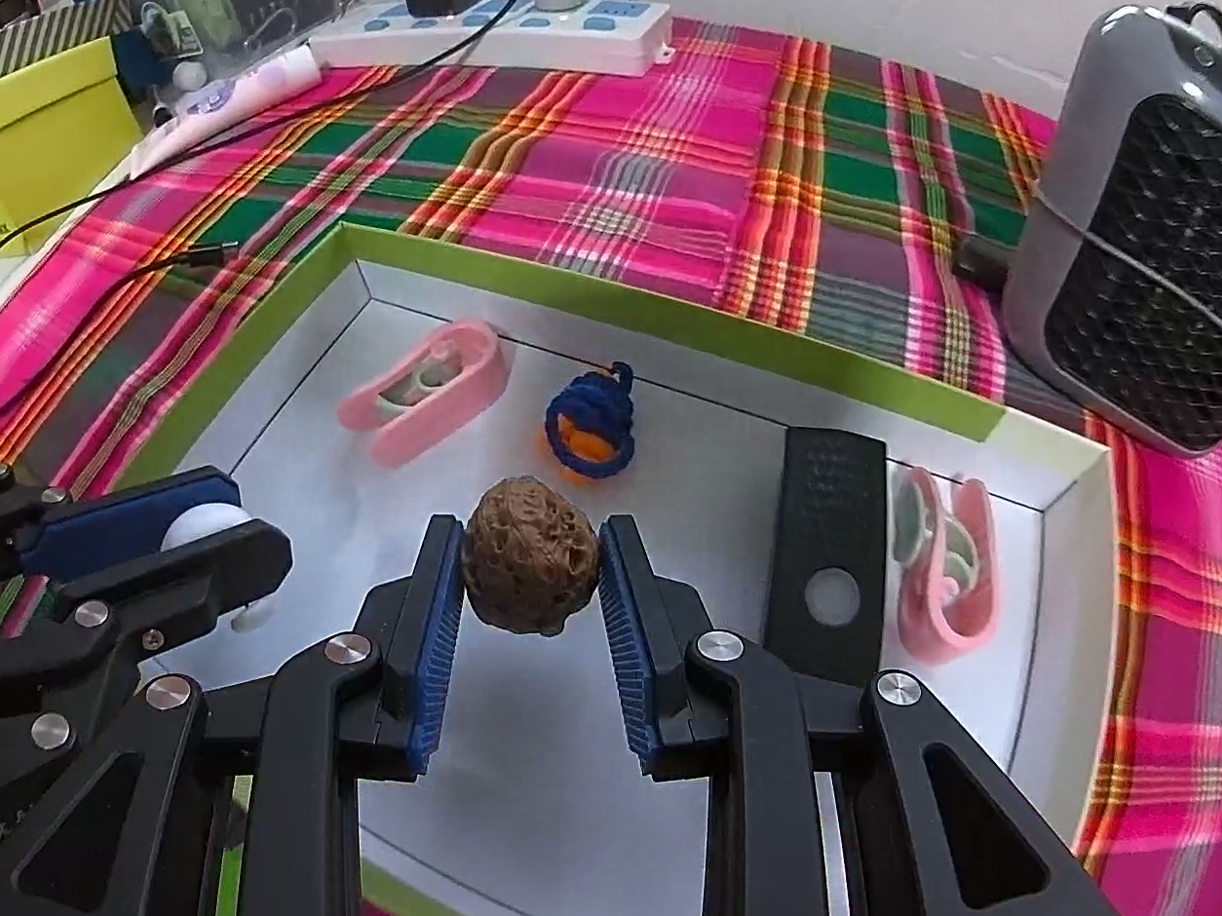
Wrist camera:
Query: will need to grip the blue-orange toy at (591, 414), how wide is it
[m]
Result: 0.023 meters
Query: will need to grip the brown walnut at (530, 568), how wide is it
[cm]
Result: 2.7 centimeters
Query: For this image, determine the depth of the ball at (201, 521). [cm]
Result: 11.7 centimeters
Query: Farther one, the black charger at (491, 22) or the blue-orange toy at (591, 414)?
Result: The black charger
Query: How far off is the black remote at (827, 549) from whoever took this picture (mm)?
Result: 113 millimeters
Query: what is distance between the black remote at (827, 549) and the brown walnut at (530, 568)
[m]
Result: 0.064 meters
